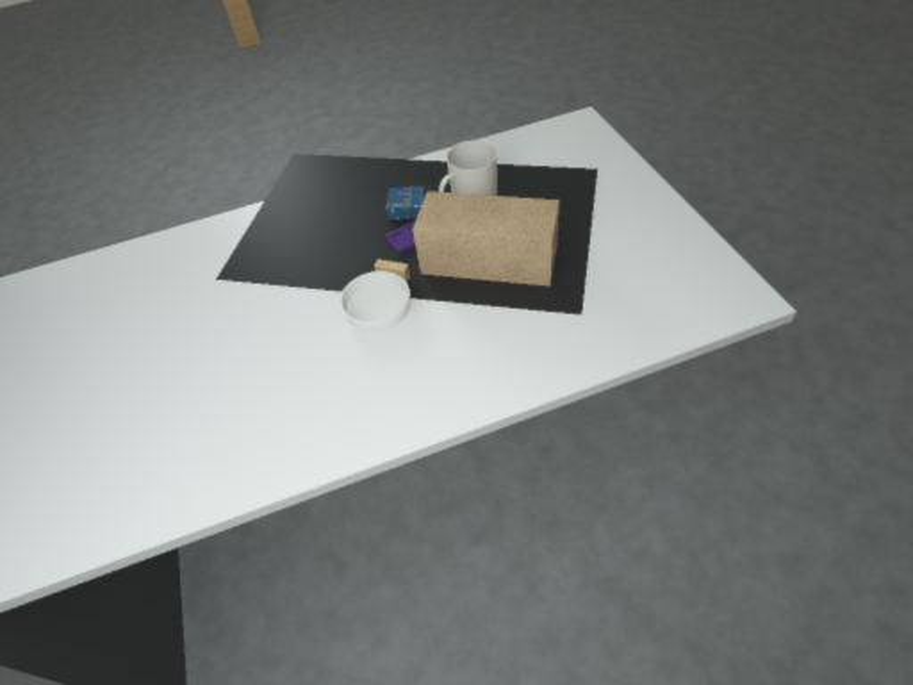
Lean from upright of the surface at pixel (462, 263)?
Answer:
~0 degrees.
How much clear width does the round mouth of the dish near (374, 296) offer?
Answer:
~117 millimetres.
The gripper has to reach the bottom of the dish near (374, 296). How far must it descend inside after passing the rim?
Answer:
~26 millimetres.
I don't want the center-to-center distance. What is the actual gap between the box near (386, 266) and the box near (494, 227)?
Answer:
~21 millimetres.
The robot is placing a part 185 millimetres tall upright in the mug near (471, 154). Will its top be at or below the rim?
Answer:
No.
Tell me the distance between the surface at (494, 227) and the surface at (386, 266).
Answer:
~214 millimetres.
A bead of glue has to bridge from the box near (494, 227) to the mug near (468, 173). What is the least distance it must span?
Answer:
~45 millimetres.
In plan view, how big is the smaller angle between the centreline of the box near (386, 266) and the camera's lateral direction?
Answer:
~18 degrees.
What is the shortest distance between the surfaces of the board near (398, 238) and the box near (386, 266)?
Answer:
~52 millimetres.
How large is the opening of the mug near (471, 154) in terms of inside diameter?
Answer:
~93 millimetres.
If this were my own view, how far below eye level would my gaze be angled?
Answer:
~51 degrees.
